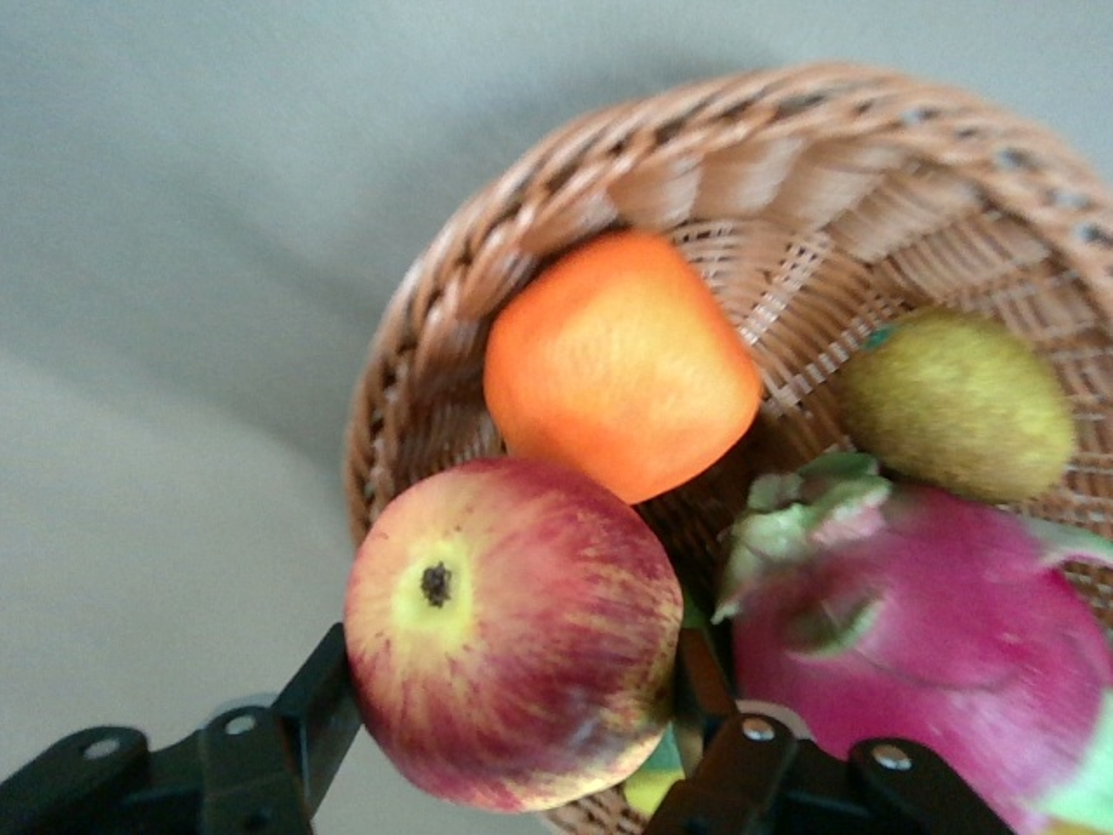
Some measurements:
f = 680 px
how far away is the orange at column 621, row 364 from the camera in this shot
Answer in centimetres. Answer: 16.5 centimetres
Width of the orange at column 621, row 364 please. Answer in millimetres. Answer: 68 millimetres
